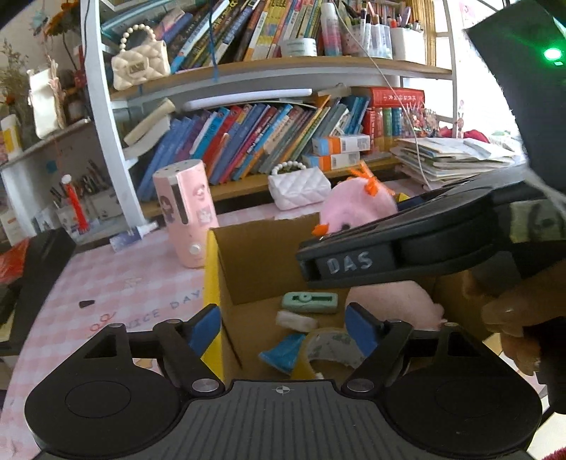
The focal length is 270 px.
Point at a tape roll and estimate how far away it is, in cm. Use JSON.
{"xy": [327, 349], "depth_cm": 23.8}
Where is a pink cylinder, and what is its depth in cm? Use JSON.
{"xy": [186, 216], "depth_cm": 37.0}
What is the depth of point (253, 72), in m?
0.524
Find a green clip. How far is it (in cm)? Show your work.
Location: (310, 303)
Edge pixels: (281, 302), (338, 302)
Apparent size = 338 - 281 = 57 px
Real size ≈ 6.8 cm
Depth = focal length · real size / apparent size = 270 · 6.8 / 57 = 32.2 cm
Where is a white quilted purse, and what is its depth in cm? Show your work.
Location: (299, 186)
Edge pixels: (268, 189), (326, 177)
Apparent size = √((326 - 268)² + (189 - 177)²) = 59 px
Real size ≈ 13.1 cm
Depth = focal length · real size / apparent size = 270 · 13.1 / 59 = 59.9 cm
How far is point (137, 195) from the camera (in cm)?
59.5
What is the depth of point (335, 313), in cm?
31.1
